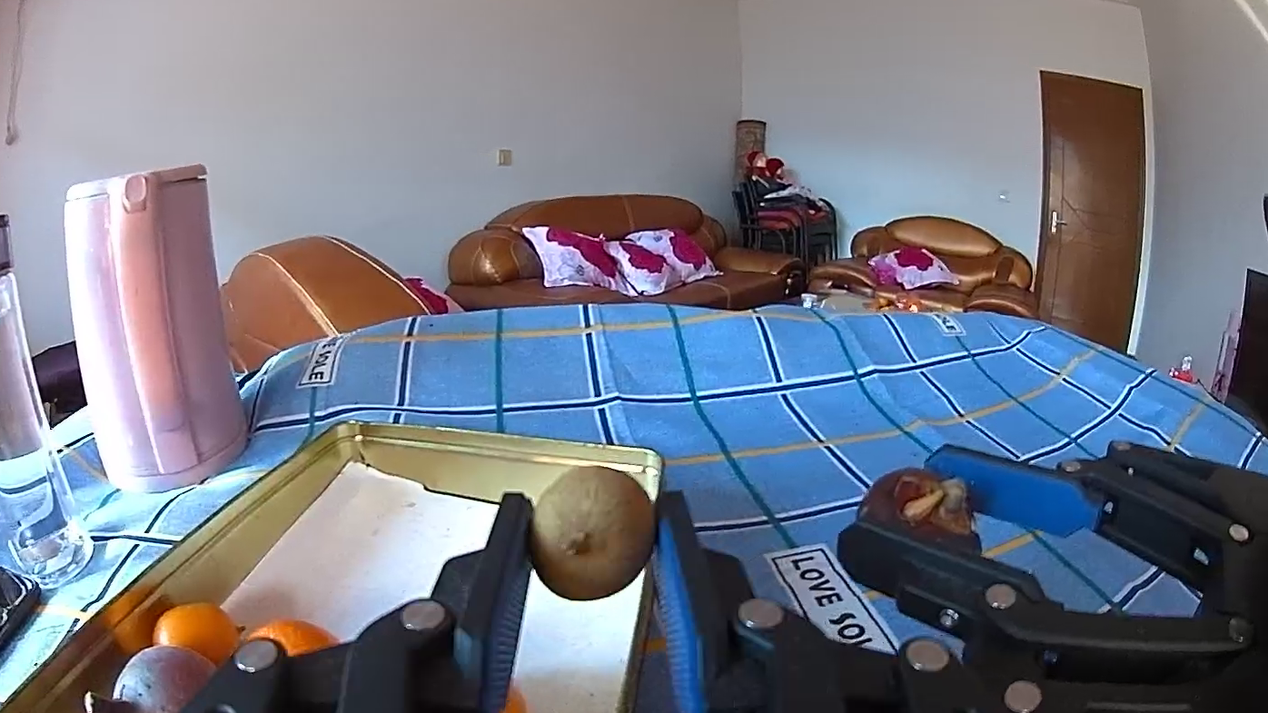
Query: What's the depth to the pink kettle?
Result: Approx. 25cm.
Query: Check whether the brownish-yellow round fruit measures more than 4cm from side to side. Reply YES or NO.
Result: NO.
Query: how far apart the brownish-yellow round fruit at (592, 532) and the pink kettle at (149, 321)
Result: Approx. 30cm.
Query: checking depth order, the blue checked cloth or the gold tin tray nearer the camera?
Result: The gold tin tray.
